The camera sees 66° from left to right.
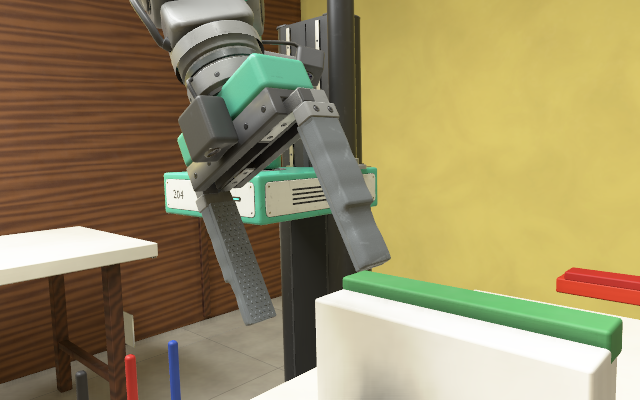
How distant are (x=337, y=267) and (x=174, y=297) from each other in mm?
2120

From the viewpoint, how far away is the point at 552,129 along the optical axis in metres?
2.483

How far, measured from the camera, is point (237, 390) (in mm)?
2183

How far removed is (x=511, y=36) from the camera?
2579mm

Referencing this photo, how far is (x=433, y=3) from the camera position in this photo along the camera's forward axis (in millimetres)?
2863

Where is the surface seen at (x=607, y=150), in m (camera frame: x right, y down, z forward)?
(1.352, -0.233, 2.325)

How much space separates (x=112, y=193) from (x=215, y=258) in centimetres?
78.6

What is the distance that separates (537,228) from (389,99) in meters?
1.184

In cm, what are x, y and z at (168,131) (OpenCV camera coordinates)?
(-87.5, -39.6, 285.8)

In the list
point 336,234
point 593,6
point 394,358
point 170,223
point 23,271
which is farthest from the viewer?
point 170,223

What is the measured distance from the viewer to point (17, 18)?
7.452ft

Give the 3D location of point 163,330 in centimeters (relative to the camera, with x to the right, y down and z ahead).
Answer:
(-91.8, 76.5, 290.0)

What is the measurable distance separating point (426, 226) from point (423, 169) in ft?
1.146

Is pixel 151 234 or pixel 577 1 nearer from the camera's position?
pixel 577 1

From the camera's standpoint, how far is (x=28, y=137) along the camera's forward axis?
2.329 metres

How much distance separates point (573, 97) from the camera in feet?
7.888

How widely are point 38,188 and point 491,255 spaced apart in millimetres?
2368

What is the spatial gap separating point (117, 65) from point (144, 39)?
22.6 cm

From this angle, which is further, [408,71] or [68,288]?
[408,71]

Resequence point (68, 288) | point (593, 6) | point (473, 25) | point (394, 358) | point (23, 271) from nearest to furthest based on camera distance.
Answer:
1. point (394, 358)
2. point (23, 271)
3. point (593, 6)
4. point (68, 288)
5. point (473, 25)

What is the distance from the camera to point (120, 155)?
8.720 feet

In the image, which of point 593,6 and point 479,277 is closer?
point 593,6

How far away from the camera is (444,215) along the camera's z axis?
293.9 centimetres
